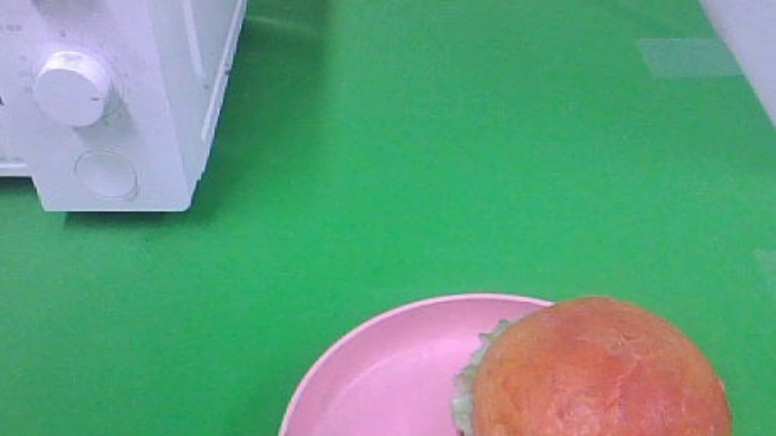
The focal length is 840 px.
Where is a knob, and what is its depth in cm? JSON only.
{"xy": [71, 86], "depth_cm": 43.7}
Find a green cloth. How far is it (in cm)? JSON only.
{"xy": [451, 119], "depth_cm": 60.1}
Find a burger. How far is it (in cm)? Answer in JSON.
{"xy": [585, 394], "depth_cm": 31.6}
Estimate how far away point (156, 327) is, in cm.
47.1
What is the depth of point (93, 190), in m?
0.504
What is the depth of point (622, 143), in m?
0.579
